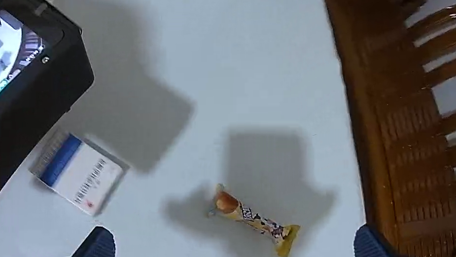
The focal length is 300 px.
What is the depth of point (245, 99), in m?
0.386
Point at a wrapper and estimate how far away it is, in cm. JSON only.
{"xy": [253, 220], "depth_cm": 30.7}
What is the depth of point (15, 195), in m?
0.245
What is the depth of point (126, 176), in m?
0.298
